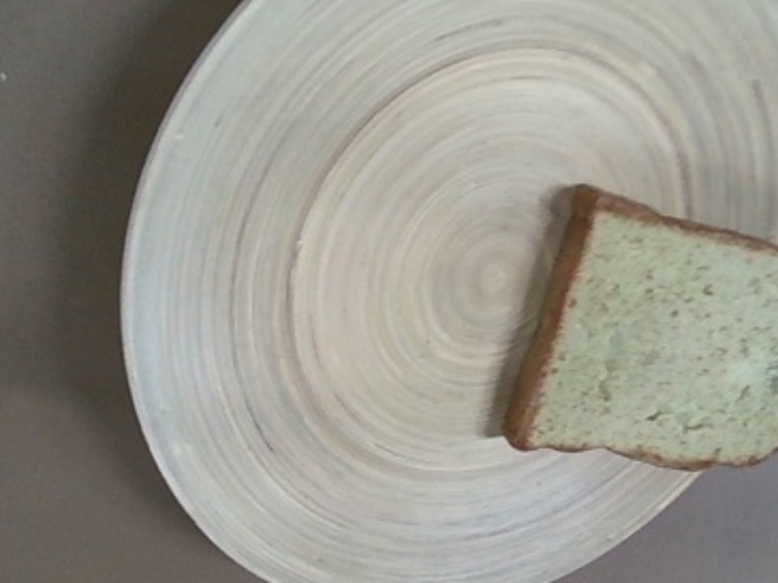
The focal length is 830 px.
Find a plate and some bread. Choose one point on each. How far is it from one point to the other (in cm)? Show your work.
Plate: pixel (507, 35), depth ≈ 28.9 cm
Bread: pixel (685, 347), depth ≈ 36.3 cm
Difference in the image plane ≈ 13.5 cm
Depth difference = 36.3 - 28.9 = 7.4 cm
Total distance = √(difference in the image plane² + depth difference²) = √(13.5² + 7.4²) = 15.4 cm
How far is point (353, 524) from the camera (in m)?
0.349
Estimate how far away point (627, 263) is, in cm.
34.2
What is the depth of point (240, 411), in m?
0.300
